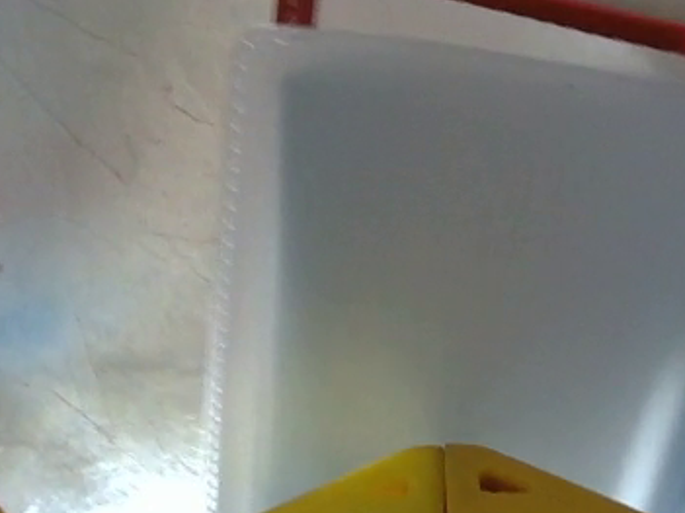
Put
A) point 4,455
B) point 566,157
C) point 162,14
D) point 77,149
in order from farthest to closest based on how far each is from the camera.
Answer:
1. point 4,455
2. point 77,149
3. point 162,14
4. point 566,157

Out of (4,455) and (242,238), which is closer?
(242,238)

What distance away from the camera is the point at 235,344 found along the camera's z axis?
15.9 cm

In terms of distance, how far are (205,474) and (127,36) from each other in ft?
0.313

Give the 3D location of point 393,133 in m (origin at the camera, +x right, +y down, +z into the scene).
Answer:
(0.007, -0.017, 0.102)

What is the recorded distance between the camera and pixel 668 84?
0.088 metres

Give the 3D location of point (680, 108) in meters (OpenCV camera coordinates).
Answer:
(0.040, -0.018, 0.087)

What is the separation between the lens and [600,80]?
0.296 feet

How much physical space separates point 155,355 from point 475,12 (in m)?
0.109

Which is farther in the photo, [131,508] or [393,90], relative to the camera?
[131,508]

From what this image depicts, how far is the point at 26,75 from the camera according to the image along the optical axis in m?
0.181

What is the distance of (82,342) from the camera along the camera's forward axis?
0.195 m

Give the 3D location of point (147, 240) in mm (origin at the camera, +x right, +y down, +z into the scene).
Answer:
(-41, -4, 169)

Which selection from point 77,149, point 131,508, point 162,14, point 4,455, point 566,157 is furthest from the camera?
point 4,455

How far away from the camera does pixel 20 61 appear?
0.181 meters

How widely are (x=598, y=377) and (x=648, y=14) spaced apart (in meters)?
0.048

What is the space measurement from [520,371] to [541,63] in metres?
0.041

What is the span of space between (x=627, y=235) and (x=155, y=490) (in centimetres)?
14.1

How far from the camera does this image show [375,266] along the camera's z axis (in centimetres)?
10.5

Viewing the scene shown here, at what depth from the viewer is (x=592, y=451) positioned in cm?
10.2

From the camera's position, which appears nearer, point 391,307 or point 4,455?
point 391,307

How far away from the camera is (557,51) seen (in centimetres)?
10.1

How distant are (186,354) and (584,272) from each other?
0.100m
